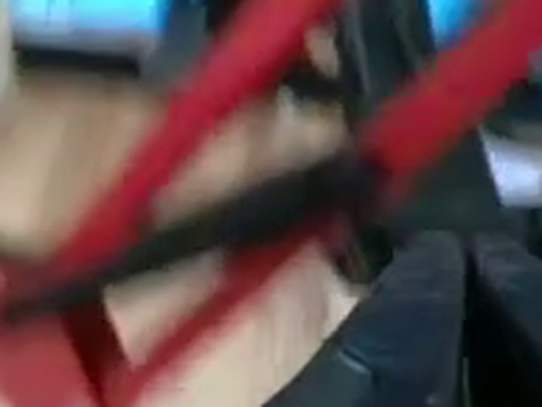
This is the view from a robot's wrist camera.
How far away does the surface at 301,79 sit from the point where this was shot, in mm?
854 mm

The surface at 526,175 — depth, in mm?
781 mm

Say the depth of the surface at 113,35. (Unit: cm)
88.7 cm

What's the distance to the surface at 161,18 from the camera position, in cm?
90.9 cm

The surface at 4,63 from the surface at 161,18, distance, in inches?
8.4 in

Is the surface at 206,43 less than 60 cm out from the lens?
No

